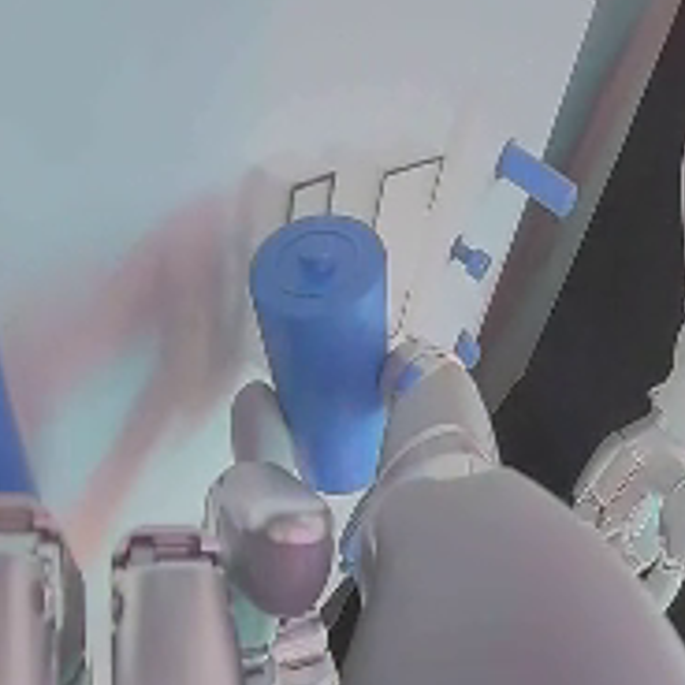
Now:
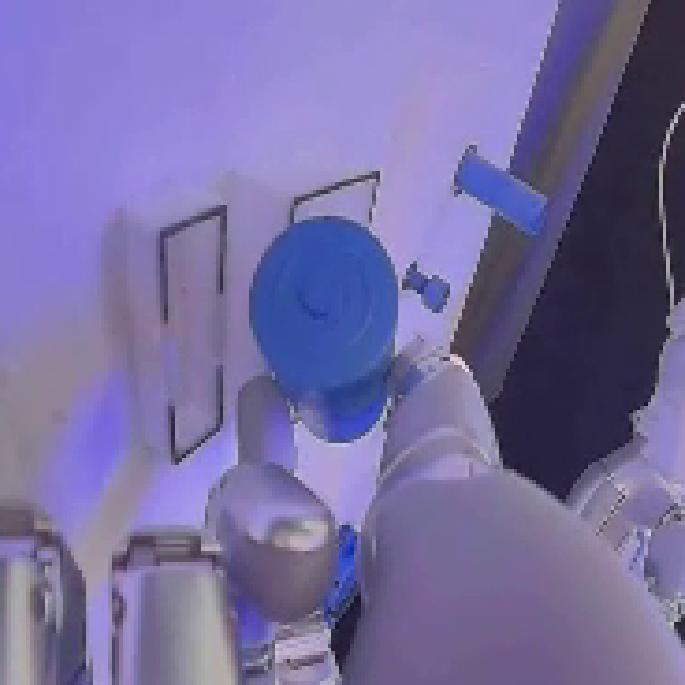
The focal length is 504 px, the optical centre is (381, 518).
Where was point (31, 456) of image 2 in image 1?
[176, 351]
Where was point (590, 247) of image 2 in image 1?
[614, 234]
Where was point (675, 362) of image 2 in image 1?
out of view
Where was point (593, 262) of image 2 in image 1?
[617, 248]
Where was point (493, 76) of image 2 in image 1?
[532, 78]
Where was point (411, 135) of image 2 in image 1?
[464, 128]
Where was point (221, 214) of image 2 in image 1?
[334, 181]
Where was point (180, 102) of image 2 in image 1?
[309, 94]
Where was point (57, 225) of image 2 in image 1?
[221, 175]
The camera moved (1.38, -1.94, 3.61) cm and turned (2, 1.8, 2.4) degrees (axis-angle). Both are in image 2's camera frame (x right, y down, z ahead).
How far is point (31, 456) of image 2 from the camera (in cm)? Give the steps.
In image 1: (176, 351)
Lens distortion: too large to triangulate
Estimated depth ≈ 9.5 cm
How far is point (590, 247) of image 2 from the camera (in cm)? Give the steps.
In image 1: (614, 234)
Lens distortion: too large to triangulate
Estimated depth ≈ 68.9 cm
